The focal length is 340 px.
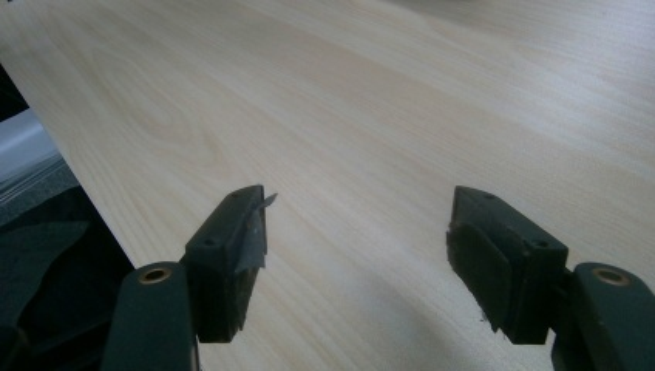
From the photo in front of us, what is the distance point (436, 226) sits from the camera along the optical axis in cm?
15.5

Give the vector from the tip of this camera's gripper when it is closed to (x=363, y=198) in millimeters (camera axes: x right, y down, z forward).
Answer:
(10, 0, 57)

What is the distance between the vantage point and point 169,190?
0.189 metres

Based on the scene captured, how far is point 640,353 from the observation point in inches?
1.92

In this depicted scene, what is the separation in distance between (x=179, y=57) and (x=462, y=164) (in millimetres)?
229

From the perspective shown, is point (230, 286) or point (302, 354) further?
point (302, 354)

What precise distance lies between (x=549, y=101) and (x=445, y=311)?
5.49 inches

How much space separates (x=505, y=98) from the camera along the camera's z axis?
0.197 m

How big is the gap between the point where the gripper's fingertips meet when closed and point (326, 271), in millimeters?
50

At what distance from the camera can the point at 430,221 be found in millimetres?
157

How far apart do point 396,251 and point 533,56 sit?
0.541 feet

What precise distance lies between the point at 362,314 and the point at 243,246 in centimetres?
7.7

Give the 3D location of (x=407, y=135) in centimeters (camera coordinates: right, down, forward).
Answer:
(4.5, -2.8, 19.0)

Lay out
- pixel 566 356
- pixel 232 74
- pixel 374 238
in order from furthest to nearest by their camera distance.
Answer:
pixel 232 74 → pixel 374 238 → pixel 566 356

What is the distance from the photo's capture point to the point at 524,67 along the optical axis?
210 millimetres

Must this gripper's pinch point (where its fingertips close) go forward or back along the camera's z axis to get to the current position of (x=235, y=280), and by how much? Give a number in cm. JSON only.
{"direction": "back", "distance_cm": 4.0}

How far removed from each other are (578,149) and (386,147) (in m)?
0.096

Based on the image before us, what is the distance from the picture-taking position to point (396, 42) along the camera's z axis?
24.2cm

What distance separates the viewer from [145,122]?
0.743 ft

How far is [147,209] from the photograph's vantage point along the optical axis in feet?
0.600

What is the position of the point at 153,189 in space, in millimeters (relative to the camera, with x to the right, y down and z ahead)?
(-99, 2, 191)

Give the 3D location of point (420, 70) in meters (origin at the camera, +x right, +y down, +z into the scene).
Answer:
(0.062, -0.076, 0.221)

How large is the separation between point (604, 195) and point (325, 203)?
0.130 meters

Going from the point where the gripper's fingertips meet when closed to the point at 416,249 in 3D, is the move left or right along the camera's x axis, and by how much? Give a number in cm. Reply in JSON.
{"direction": "right", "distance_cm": 3.1}

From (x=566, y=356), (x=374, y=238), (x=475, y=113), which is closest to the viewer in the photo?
(x=566, y=356)

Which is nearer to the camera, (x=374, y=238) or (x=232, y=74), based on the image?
(x=374, y=238)

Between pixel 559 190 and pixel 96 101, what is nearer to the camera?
pixel 559 190
